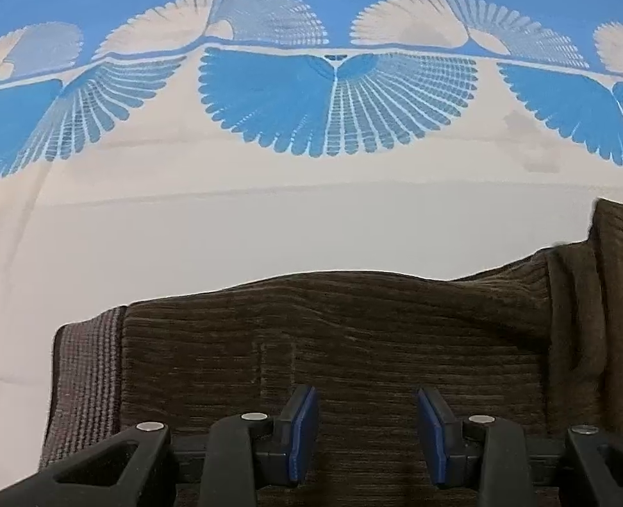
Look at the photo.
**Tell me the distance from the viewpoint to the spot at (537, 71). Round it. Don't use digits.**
Forty-six centimetres

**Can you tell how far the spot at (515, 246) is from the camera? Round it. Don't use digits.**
Thirty-three centimetres

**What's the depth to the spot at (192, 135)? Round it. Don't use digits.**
Forty centimetres

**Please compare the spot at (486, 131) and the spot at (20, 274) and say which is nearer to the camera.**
The spot at (20, 274)

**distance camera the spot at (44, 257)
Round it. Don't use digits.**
Thirty-four centimetres

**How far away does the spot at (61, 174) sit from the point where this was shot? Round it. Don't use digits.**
Thirty-nine centimetres

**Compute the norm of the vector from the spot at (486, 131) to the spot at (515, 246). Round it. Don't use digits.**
Thirteen centimetres

